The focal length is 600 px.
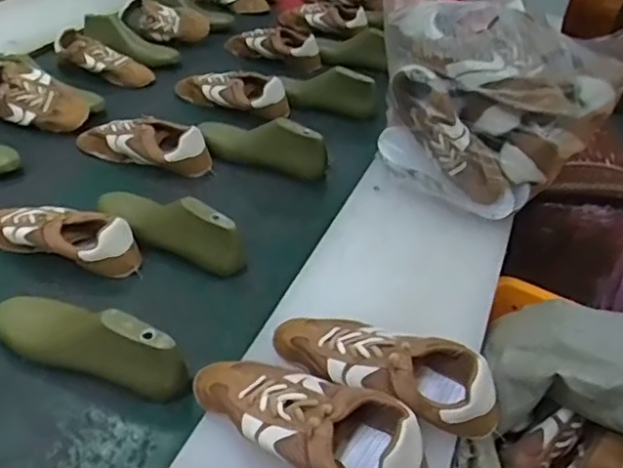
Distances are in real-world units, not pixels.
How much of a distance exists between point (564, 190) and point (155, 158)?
890 mm

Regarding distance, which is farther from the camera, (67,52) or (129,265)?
(67,52)

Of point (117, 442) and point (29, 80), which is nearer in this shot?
point (117, 442)

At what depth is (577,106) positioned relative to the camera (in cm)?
82.6

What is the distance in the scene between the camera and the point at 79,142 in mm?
1056

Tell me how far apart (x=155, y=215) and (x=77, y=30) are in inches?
29.33

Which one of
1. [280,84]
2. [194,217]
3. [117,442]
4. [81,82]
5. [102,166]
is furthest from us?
[81,82]

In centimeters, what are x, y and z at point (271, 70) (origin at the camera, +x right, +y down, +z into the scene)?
(-9.1, -37.7, 136.8)

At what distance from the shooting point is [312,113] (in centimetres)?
120.5

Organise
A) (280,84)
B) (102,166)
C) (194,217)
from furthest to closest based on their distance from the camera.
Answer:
(280,84) → (102,166) → (194,217)

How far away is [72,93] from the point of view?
108.8 cm

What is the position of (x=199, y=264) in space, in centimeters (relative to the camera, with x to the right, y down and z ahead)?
(-15.8, 4.3, 84.7)

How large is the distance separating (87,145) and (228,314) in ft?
1.51

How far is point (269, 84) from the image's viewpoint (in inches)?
46.29

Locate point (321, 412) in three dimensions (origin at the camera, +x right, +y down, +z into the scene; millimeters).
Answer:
(9, 163, 547)

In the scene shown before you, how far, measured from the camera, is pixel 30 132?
3.654ft

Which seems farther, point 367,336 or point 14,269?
point 14,269

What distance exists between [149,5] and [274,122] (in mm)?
679

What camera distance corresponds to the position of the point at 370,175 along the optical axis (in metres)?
0.96

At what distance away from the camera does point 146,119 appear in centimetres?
103.2

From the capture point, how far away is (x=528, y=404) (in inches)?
25.41

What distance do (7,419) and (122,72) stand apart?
828 mm

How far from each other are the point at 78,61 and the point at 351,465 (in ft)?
3.45
